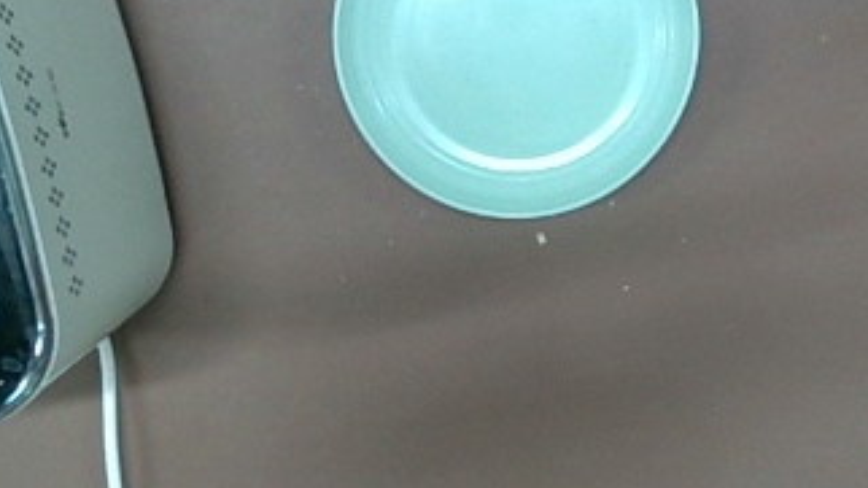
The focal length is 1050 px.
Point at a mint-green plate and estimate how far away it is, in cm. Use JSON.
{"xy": [513, 31], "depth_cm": 58.3}
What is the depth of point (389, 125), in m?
0.578
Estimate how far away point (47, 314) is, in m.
0.422
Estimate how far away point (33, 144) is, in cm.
43.0
